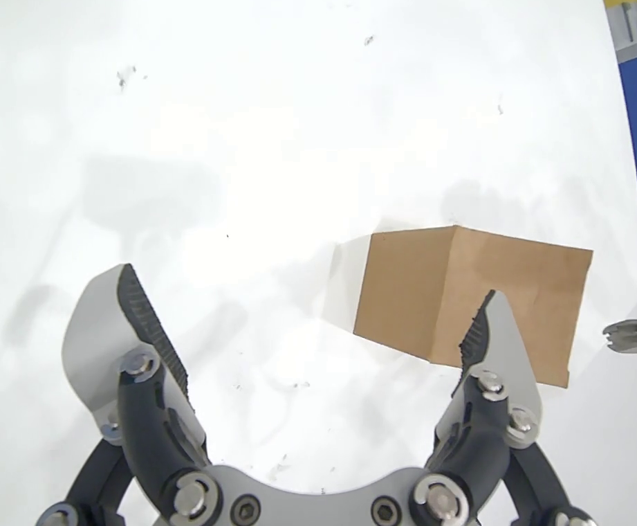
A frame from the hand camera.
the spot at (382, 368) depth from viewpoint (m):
0.27
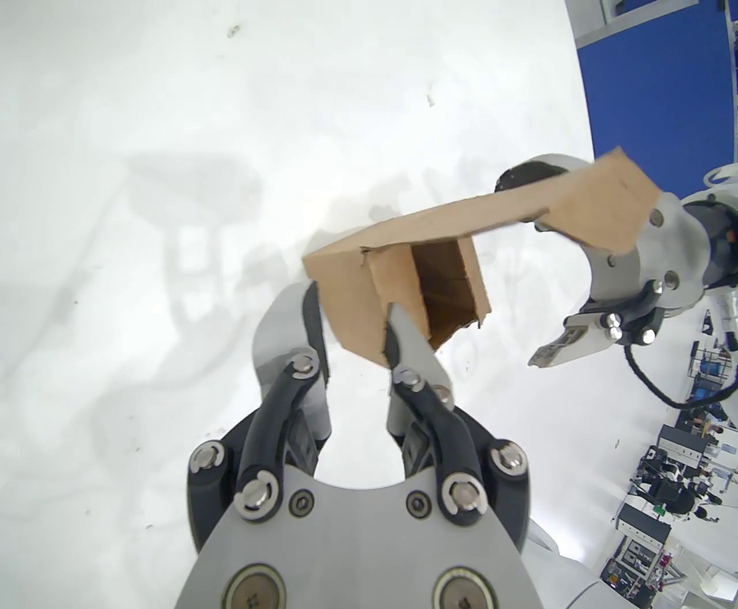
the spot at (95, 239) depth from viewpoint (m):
0.14
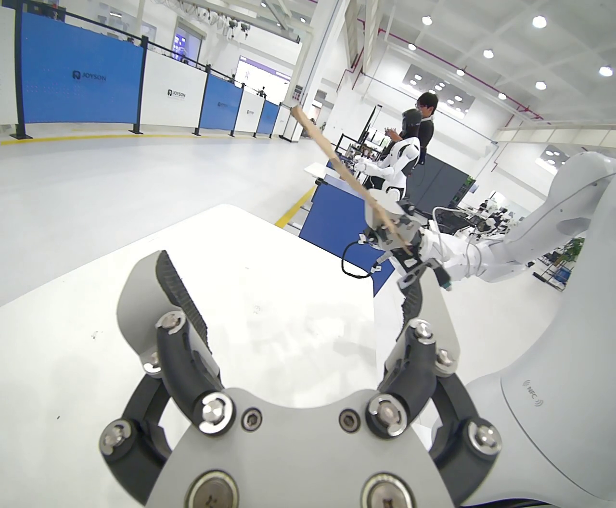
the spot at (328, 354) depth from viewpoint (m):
0.46
